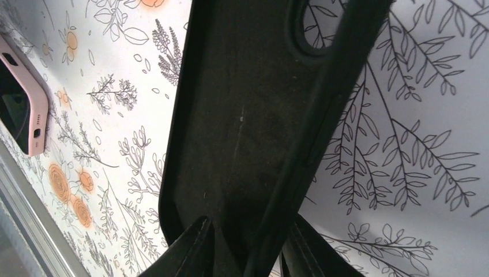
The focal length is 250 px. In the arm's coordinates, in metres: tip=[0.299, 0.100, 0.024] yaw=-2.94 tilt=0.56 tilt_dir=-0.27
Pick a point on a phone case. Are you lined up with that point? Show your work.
Phone case: pixel (26, 104)
Going straight down, the gripper lands at: (250, 228)
Error right in the image: about -0.212 m
Error up in the image: about 0.044 m
Image right, in the arm's axes = (cos(yaw), sin(yaw)) = (cos(-2.94), sin(-2.94)) = (-0.980, -0.200)
Image up, in the arm's axes = (-sin(yaw), cos(yaw)) = (0.200, -0.980)
Move = error right * image right + error up * image up = -0.212 * (-0.980, -0.200) + 0.044 * (0.200, -0.980) = (0.217, -0.001) m
Target = tip + move = (0.299, 0.100) + (0.217, -0.001) = (0.516, 0.099) m
Distance to move = sqrt(0.217^2 + (-0.001)^2) = 0.217 m
Lined up (within 0.02 m)? 0.217 >= 0.02, so no
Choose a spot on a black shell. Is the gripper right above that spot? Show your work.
Black shell: pixel (242, 104)
Going straight down, the gripper lands at: (250, 228)
Error right in the image: about -0.007 m
Error up in the image: about 0.047 m
Image right, in the arm's axes = (cos(yaw), sin(yaw)) = (cos(-2.94), sin(-2.94)) = (-0.980, -0.200)
Image up, in the arm's axes = (-sin(yaw), cos(yaw)) = (0.200, -0.980)
Move = error right * image right + error up * image up = -0.007 * (-0.980, -0.200) + 0.047 * (0.200, -0.980) = (0.016, -0.045) m
Target = tip + move = (0.299, 0.100) + (0.016, -0.045) = (0.315, 0.055) m
Distance to move = sqrt(0.016^2 + (-0.045)^2) = 0.048 m
Lined up (within 0.02 m)? 0.048 >= 0.02, so no
